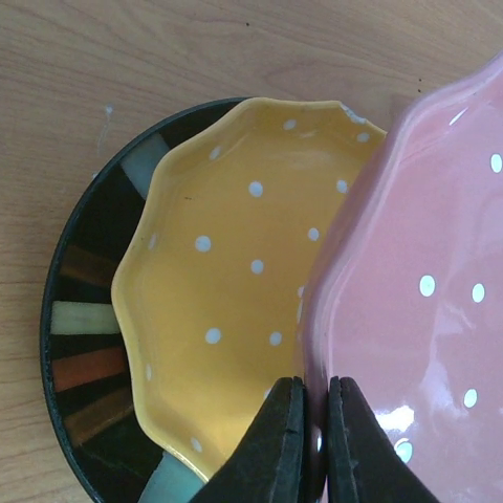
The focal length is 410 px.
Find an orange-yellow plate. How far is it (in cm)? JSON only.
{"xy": [244, 199], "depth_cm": 19.2}
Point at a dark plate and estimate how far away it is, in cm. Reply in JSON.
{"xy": [109, 453], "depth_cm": 15.3}
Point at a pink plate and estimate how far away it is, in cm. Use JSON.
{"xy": [477, 292], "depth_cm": 14.5}
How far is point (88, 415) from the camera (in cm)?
15.0
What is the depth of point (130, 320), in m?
0.15
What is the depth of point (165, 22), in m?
0.21
